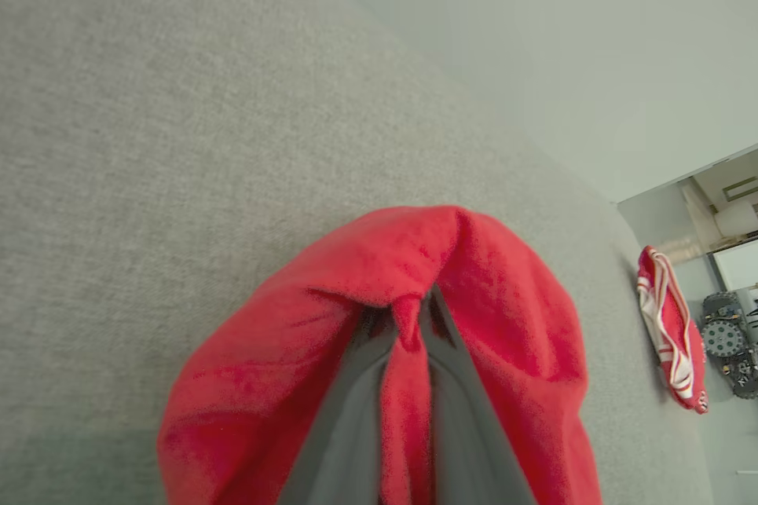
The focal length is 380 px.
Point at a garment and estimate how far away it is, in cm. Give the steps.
Position in the image: (671, 327)
Opposite edges: (643, 249), (703, 413)
Span in the image = sqrt((703 - 643)^2 + (413 - 249)^2) = 175 px
Actual span: about 18.6 cm
Depth = focal length * actual span / span in the image = 380 * 18.6 / 175 = 40.4 cm
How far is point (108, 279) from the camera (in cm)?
10.9
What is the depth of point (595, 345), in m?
0.31
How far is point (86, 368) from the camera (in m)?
0.10
